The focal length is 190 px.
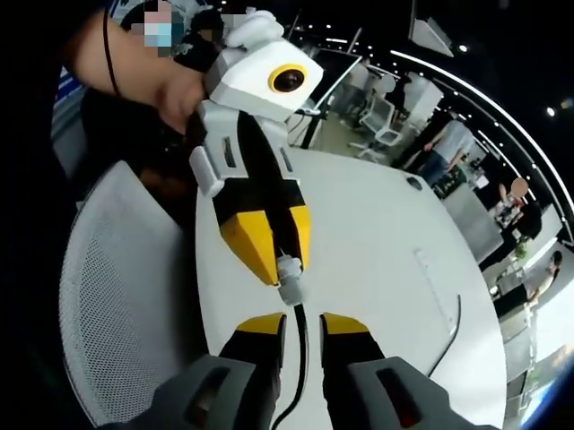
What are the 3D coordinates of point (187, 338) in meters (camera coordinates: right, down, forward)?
(-0.165, 0.178, 0.217)

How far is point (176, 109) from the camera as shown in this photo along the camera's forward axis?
0.400 ft

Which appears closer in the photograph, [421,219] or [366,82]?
[421,219]

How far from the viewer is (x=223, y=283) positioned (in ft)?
0.927

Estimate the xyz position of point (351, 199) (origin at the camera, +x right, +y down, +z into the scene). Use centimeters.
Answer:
(16.4, -6.9, 54.0)

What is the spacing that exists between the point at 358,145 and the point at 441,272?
8.858 ft

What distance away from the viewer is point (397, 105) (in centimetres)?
243.4

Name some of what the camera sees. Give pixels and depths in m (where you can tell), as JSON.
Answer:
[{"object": "thin black cable", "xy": [303, 347]}, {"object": "gland", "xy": [289, 279], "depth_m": 0.113}]

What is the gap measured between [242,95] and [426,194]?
1048mm

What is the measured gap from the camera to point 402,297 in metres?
0.378

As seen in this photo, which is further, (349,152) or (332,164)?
(349,152)

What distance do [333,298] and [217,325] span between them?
0.209 metres

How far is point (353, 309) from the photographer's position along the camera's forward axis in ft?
1.071

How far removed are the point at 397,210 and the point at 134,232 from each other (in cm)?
73.2

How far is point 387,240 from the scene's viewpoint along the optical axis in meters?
0.485

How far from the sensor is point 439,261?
52.7cm

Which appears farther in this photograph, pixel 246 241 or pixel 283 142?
pixel 283 142

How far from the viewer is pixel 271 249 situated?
0.110m
